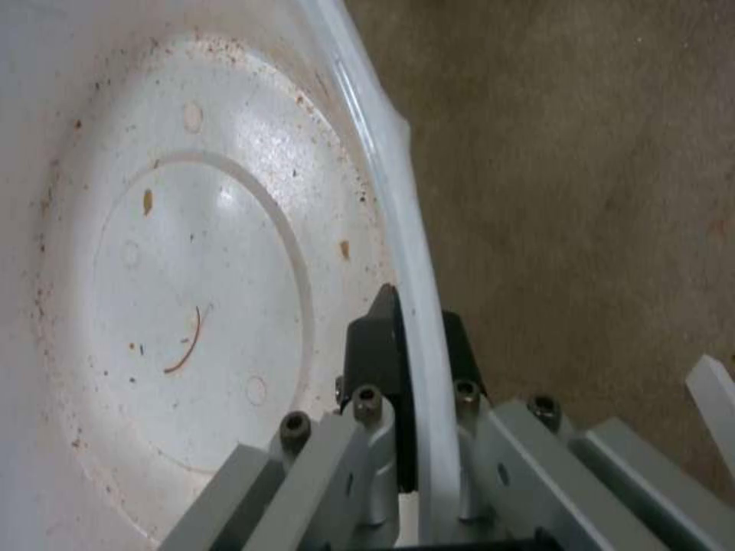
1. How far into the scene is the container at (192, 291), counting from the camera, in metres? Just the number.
0.179
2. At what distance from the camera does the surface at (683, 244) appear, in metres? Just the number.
0.578
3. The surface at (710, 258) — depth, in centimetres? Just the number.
56.6
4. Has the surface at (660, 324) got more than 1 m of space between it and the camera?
no
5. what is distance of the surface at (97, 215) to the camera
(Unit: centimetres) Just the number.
18.3
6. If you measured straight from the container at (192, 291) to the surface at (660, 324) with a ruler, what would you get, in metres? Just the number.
0.703
